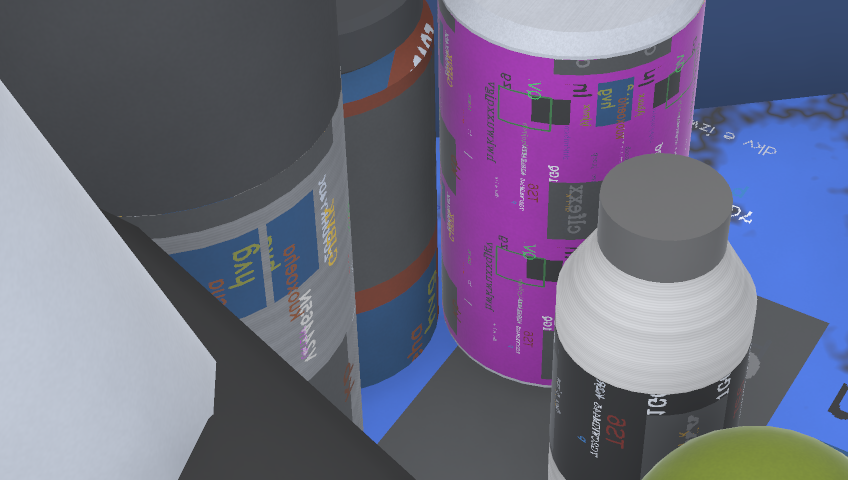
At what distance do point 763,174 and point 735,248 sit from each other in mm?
36

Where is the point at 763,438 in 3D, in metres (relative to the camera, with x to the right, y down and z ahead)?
(0.076, 0.044, 0.391)

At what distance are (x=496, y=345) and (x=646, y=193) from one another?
9.6 cm

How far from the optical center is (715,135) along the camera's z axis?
56.8 centimetres

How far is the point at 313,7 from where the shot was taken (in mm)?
317

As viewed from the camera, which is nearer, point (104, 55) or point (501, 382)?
point (104, 55)

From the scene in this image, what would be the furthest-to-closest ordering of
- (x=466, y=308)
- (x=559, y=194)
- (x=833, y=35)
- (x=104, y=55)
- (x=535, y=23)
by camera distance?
1. (x=833, y=35)
2. (x=466, y=308)
3. (x=559, y=194)
4. (x=535, y=23)
5. (x=104, y=55)

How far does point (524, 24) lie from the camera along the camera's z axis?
40.9cm

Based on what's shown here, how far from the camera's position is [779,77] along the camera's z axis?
1.885 ft

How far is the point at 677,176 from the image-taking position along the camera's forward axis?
40.1 cm

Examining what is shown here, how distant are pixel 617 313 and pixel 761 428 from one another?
0.137 ft

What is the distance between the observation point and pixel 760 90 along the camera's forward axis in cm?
57.7

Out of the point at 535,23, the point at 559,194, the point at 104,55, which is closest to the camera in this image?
the point at 104,55

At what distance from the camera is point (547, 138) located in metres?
0.423

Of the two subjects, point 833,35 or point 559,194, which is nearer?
point 559,194

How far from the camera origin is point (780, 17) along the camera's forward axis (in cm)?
55.8

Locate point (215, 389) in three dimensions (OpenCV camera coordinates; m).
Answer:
(-0.031, 0.022, 0.260)

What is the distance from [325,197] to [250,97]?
40 mm

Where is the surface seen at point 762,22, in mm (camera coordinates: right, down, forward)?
(108, -69, 558)

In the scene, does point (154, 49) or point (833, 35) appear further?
point (833, 35)

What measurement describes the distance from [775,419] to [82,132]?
0.242m

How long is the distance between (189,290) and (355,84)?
0.135 meters

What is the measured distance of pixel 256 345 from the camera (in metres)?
0.284
